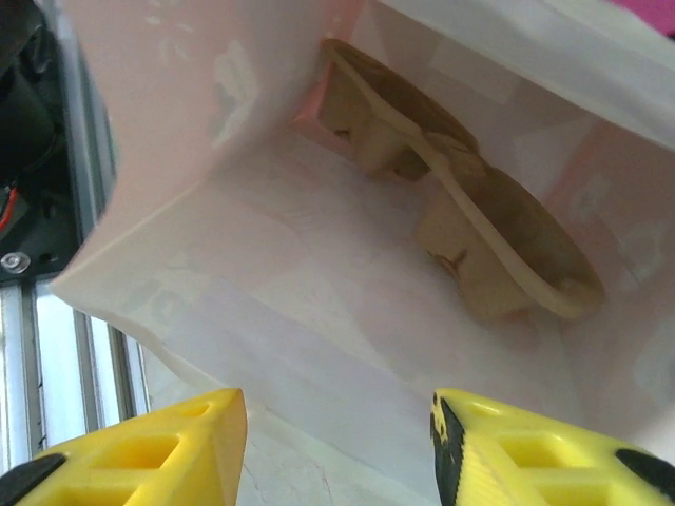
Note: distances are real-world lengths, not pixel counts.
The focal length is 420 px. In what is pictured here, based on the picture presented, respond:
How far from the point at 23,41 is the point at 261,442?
0.828 feet

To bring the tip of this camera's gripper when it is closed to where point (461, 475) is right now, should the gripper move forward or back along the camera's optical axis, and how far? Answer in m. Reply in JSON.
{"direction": "back", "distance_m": 0.018}

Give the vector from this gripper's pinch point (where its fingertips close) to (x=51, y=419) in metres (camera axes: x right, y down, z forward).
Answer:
(-0.164, 0.060, 0.144)

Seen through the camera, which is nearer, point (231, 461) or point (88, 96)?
point (231, 461)

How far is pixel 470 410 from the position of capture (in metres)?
0.08

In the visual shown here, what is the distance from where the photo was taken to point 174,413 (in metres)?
0.08

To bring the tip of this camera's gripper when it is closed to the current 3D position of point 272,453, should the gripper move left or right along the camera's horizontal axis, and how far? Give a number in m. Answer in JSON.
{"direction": "left", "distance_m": 0.038}

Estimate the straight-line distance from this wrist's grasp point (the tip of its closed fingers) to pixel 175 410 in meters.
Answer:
0.04

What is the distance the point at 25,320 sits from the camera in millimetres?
253

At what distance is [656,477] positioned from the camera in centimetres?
5.6

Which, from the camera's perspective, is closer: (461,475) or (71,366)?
(461,475)

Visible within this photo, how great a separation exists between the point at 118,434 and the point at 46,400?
221 millimetres

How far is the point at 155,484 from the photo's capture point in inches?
2.22

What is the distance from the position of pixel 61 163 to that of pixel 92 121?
40mm

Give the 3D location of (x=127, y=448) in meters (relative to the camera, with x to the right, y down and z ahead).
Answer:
(-0.035, 0.033, 0.070)

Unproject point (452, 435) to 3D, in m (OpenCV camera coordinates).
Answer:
(0.023, 0.035, 0.078)

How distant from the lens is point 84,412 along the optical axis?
24.0cm

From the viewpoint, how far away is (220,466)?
76 millimetres

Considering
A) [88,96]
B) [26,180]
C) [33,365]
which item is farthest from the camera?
[88,96]

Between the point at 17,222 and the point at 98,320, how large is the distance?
8.6 centimetres

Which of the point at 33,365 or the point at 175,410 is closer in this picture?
the point at 175,410

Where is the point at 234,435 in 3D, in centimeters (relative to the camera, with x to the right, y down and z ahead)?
(-2.0, 3.8, 8.6)

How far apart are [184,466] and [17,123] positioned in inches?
10.57

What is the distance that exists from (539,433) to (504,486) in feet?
0.05

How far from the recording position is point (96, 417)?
0.786 feet

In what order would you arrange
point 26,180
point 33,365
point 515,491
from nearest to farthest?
1. point 515,491
2. point 33,365
3. point 26,180

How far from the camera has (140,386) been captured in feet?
0.83
